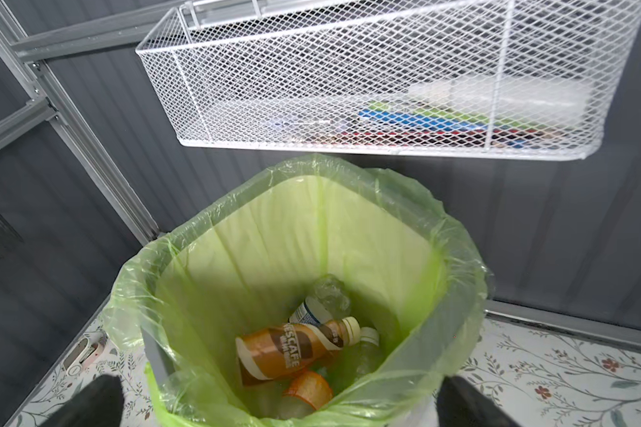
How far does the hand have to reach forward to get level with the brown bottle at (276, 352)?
Around 21.9 centimetres.
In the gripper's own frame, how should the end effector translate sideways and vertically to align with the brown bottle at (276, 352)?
Left: 0.2 centimetres; down: 24.0 centimetres.
